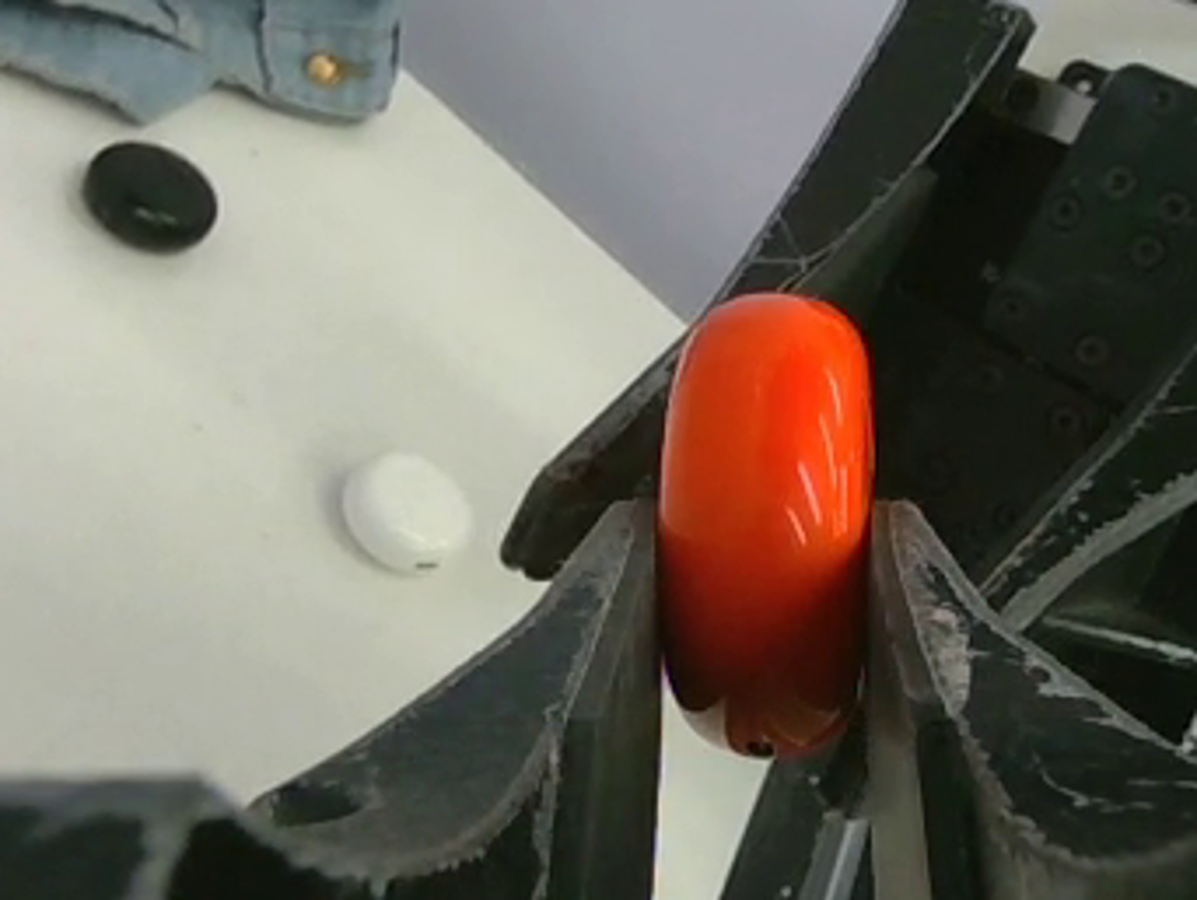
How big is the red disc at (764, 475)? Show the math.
Real size ≈ 4.5 cm
Edge pixels: (764, 295), (764, 754)
Size in the image = 754 - 295 = 459 px
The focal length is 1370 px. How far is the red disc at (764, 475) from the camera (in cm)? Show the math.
Depth = focal length * real size / size in the image = 1370 * 4.5 / 459 = 13.4 cm
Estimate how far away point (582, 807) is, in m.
0.080
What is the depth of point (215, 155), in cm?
58.5
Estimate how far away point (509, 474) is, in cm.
57.6
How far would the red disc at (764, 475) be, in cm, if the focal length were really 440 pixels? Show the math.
Depth = focal length * real size / size in the image = 440 * 4.5 / 459 = 4.3 cm
